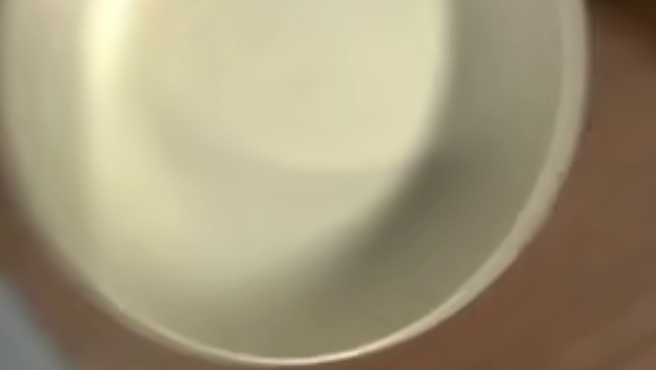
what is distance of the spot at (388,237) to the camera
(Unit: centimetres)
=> 31.4 centimetres
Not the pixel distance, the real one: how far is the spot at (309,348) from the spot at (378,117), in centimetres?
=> 9.1 centimetres
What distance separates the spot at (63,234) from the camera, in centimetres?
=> 30.0 centimetres
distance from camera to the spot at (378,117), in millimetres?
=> 312 millimetres
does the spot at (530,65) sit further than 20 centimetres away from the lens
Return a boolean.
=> true
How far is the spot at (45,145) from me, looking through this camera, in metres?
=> 0.303 metres
